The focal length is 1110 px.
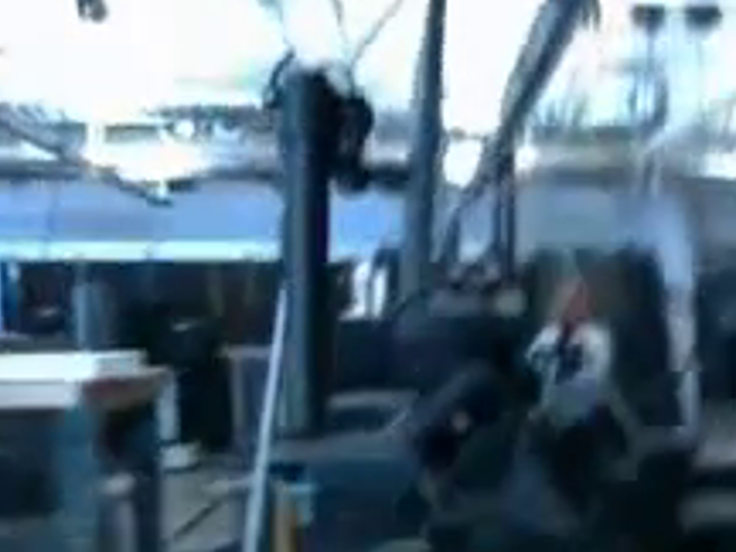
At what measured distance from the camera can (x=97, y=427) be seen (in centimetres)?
269.9

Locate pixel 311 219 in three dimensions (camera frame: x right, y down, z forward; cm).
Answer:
(-5.7, -5.9, 126.7)

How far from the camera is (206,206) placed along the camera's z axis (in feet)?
14.605

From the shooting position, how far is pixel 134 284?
14.139 feet

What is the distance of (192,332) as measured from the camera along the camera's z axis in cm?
406.8

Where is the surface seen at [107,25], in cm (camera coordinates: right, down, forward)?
(-92.3, -90.0, 437.9)

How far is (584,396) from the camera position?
26.71 inches

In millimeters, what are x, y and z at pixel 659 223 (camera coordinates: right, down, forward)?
(1084, -198, 4032)

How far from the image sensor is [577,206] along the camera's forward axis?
413.2 centimetres

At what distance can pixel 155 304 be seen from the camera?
14.107 feet

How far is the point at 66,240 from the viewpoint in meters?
4.464

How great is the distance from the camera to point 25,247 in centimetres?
445.8
